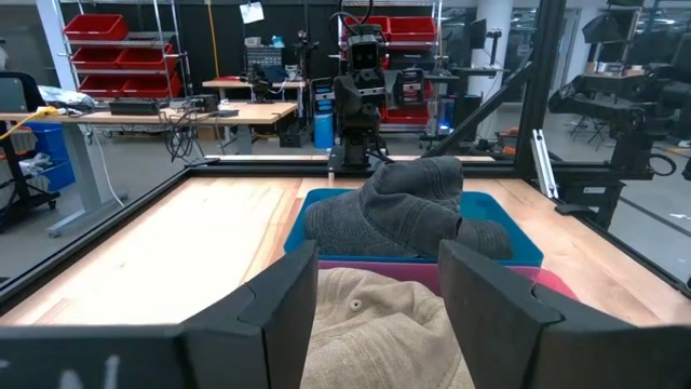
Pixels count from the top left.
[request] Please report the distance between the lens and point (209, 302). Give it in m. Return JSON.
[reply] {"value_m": 0.4}
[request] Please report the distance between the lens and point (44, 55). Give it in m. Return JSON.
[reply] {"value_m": 4.0}
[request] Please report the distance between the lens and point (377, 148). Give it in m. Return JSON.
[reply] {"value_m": 0.8}
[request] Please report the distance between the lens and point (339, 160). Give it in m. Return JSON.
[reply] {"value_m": 0.8}
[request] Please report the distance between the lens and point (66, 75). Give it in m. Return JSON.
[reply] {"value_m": 3.9}
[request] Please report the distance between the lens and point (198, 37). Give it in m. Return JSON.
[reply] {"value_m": 3.7}
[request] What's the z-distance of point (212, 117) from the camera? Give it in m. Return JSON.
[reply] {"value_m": 2.0}
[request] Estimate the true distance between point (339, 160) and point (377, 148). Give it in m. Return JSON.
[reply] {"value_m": 0.1}
